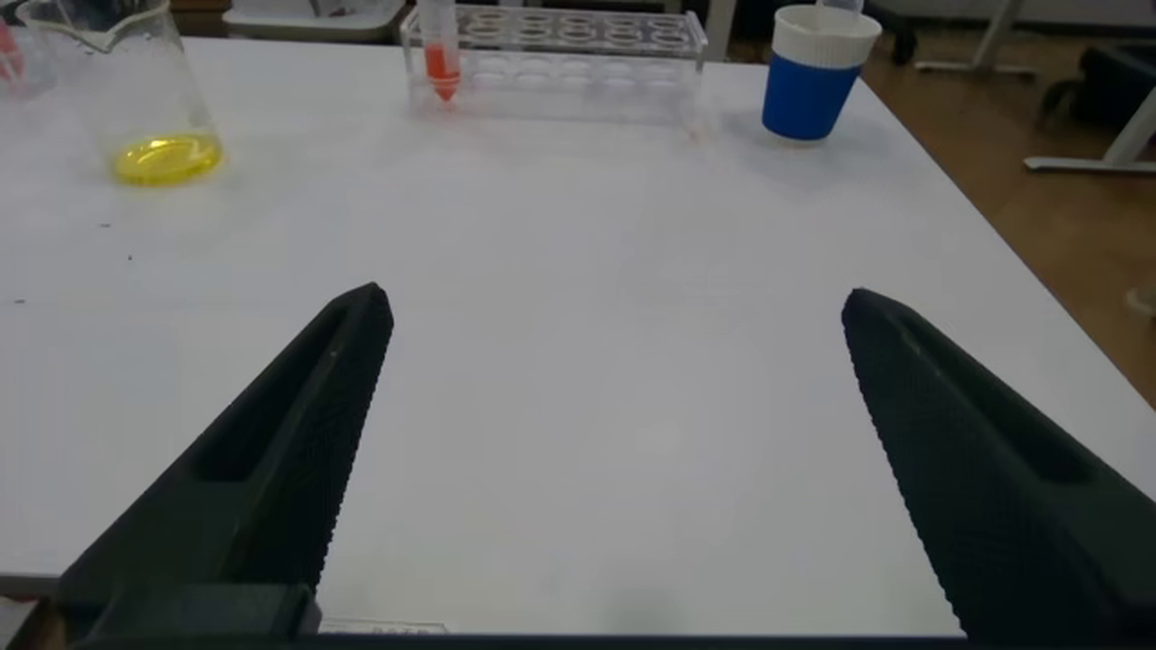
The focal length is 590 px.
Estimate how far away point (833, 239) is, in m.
0.399
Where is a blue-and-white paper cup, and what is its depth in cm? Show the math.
Position in the image: (820, 53)
Endpoints: (770, 68), (854, 79)
Apparent span = sqrt((854 - 770)^2 + (79 - 68)^2) = 85 px
Physical span: about 6.4 cm
Distance = focal length * physical span / apparent span = 590 * 6.4 / 85 = 44.4 cm
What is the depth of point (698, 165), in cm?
46.4
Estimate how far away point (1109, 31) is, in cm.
323.9
